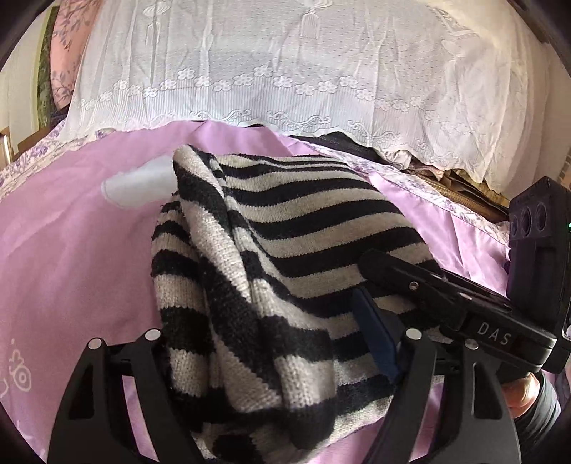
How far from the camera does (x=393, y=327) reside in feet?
0.255

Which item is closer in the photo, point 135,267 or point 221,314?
point 221,314

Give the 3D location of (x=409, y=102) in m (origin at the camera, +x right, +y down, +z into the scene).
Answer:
(0.364, -0.379, 0.473)

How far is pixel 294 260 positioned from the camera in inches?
4.96

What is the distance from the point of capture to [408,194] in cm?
44.4

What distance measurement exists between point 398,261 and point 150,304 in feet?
0.603

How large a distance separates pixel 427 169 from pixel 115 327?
804mm

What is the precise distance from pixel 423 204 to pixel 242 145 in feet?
1.376

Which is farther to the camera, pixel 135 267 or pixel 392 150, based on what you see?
pixel 392 150

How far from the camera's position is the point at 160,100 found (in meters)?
0.470

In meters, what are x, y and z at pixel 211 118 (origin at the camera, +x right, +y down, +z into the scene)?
(-0.205, -0.330, 0.542)

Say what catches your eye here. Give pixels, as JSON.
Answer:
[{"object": "lilac sheet", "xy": [71, 250]}, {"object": "white lace cover", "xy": [286, 71]}]

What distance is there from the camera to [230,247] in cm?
8.7

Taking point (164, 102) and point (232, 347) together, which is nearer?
point (232, 347)

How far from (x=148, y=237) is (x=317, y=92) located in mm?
539

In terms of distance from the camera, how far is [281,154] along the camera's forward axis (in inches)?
15.96

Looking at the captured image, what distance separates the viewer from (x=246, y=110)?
541 mm

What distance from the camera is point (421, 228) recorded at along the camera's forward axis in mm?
371
